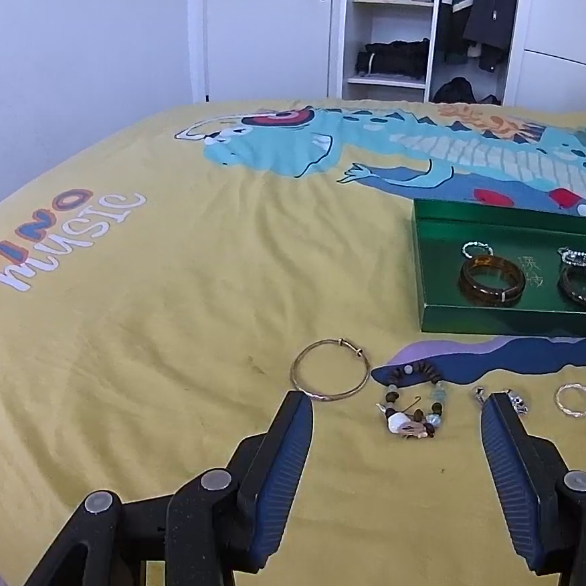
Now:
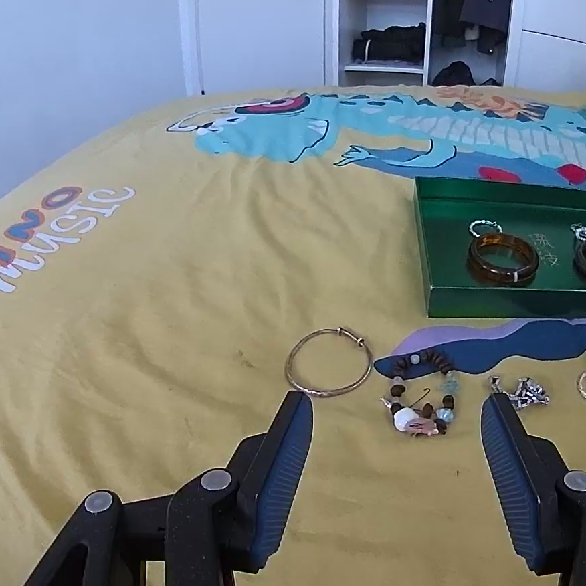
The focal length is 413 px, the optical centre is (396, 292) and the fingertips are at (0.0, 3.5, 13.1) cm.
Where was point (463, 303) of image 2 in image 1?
[453, 320]
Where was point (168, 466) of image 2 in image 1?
[183, 460]
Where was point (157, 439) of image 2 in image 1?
[174, 435]
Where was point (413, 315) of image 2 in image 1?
[407, 329]
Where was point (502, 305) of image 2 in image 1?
[489, 323]
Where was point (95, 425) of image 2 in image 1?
[115, 421]
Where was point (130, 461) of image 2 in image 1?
[147, 454]
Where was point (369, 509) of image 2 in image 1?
[365, 500]
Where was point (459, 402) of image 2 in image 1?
[446, 409]
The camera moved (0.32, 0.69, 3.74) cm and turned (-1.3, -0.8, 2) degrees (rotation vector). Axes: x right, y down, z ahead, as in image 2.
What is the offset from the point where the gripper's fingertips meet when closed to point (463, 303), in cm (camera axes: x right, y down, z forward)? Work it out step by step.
Match in image 1: (453, 320)
Lens distortion: small
With the camera's turn undone = (453, 320) rotated by (1.3, 0.8, -2) degrees = (460, 309)
Parallax in y = 309 - 303 = 6 px, too small to triangulate
Depth by eye: about 35.4 cm
Right of the camera = (x - centre x) * depth / focal length = (463 - 396) * 35.4 / 413 = 5.7 cm
Down from the camera = (y - centre y) * depth / focal length = (303 - 292) * 35.4 / 413 = 0.9 cm
Offset = (right, down, depth) - fingertips = (5.7, 0.9, 35.4) - (0.0, 3.5, 13.1) = (5.7, -2.6, 22.3) cm
Would the fingertips close on that exact spot? no
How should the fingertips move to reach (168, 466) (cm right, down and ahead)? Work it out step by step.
Match in image 1: (183, 460)
Lens distortion: too large to triangulate
Depth by eye: about 23.3 cm
Right of the camera: about -15.6 cm
Down from the camera: about 11.9 cm
Offset = (right, down, depth) - fingertips = (-15.6, 11.9, 23.3) - (0.0, 3.5, 13.1) = (-15.6, 8.4, 10.2) cm
Would the fingertips close on that exact spot? no
